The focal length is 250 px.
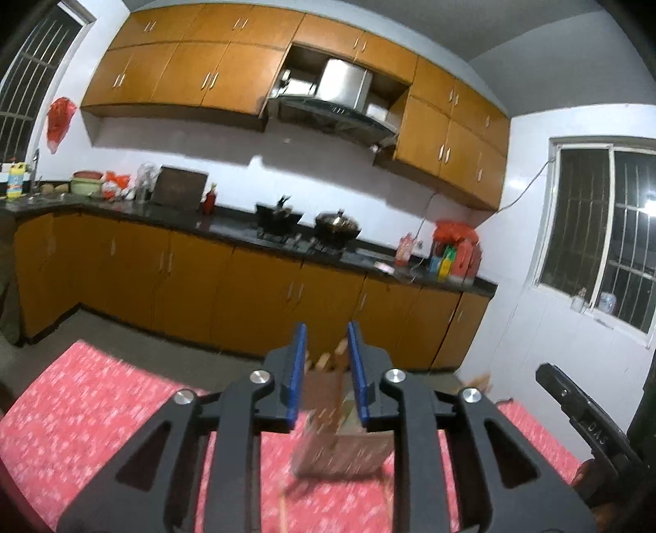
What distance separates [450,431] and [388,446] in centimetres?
27.3

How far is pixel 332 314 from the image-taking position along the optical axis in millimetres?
1468

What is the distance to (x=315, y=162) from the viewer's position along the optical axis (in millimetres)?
1777

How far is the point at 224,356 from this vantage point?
142.5 centimetres

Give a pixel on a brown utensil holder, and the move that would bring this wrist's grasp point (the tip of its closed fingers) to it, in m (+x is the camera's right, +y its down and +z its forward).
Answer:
(340,447), offset (0.017, 0.186, 0.122)

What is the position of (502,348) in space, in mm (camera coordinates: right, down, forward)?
(1336, 616, 1503)

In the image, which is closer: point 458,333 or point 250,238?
point 250,238

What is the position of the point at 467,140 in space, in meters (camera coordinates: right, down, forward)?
(1.109, -1.004, 1.581)

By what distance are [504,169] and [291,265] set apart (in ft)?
6.585

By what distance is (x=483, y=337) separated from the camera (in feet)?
5.652

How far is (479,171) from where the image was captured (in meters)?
1.665

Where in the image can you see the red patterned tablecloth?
(82, 414)

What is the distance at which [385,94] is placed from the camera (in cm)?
165.6

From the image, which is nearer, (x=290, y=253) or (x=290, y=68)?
(x=290, y=253)

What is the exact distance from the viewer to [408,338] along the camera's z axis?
5.367ft

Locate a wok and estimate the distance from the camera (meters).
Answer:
(338, 226), 1.552 meters

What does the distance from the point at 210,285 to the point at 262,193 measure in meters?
0.811

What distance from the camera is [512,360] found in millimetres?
1388

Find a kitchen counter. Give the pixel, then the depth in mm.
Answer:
(230, 230), 1343 mm

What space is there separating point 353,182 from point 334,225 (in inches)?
20.88
